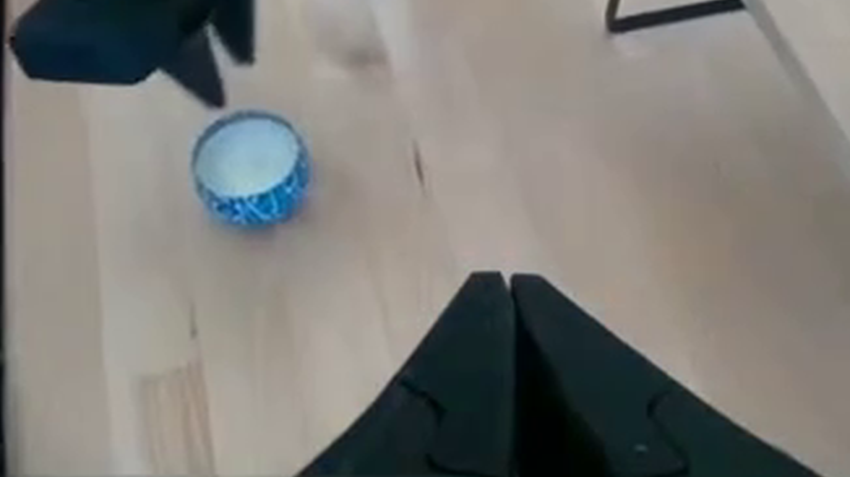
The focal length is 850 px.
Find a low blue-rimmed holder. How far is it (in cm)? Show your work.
Position in the image: (249, 160)
Endpoints: (197, 182), (306, 155)
Size in the image = sqrt((306 - 197)^2 + (182 - 155)^2) = 112 px
True size ≈ 5.9 cm
Distance = focal length * true size / size in the image = 850 * 5.9 / 112 = 44.8 cm
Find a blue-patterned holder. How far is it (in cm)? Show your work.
Position in the image: (262, 209)
Endpoints: (197, 182), (306, 155)
Size in the image = sqrt((306 - 197)^2 + (182 - 155)^2) = 112 px
True size ≈ 5.9 cm
Distance = focal length * true size / size in the image = 850 * 5.9 / 112 = 44.8 cm
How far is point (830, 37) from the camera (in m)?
0.347
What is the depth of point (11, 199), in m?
0.483
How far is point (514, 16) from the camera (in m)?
0.553
